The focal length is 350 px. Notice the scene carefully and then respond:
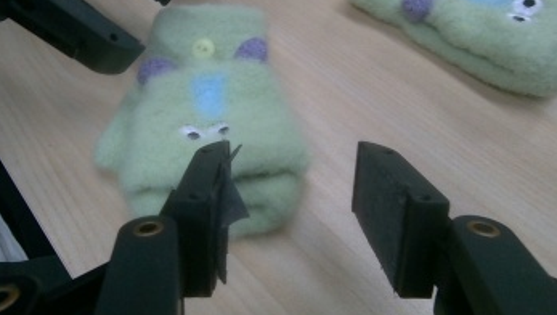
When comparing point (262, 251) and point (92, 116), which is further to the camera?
point (92, 116)

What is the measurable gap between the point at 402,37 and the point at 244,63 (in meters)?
0.086

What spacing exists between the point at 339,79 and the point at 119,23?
0.128m

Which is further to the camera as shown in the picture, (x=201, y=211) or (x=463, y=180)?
(x=463, y=180)

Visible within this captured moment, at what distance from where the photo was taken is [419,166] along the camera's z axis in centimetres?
15.1

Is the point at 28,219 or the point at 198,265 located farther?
the point at 28,219

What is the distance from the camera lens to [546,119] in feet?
0.520

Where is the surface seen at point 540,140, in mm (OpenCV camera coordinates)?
(112, -7, 154)

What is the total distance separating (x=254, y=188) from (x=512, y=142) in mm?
114

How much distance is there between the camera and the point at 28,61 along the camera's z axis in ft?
0.595

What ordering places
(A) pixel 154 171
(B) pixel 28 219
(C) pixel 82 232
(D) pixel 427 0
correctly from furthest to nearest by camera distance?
(B) pixel 28 219 > (D) pixel 427 0 > (C) pixel 82 232 > (A) pixel 154 171

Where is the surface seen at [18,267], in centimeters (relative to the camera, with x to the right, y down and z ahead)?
(-16.8, 7.1, 21.6)

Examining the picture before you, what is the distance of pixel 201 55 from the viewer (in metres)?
0.156

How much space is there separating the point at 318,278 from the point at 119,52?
0.115 meters

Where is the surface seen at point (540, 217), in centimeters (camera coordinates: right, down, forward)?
(10.2, 2.3, 14.1)

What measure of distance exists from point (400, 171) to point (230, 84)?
0.285ft

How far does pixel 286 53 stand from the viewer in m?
0.178

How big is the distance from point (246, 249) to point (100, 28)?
10.1 cm

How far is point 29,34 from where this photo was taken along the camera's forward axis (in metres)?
0.190

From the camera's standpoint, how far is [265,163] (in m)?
0.128

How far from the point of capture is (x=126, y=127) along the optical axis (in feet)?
0.527

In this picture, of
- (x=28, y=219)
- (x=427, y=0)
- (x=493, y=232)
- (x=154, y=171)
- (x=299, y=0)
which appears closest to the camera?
(x=493, y=232)

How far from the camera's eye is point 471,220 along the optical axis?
0.232 feet
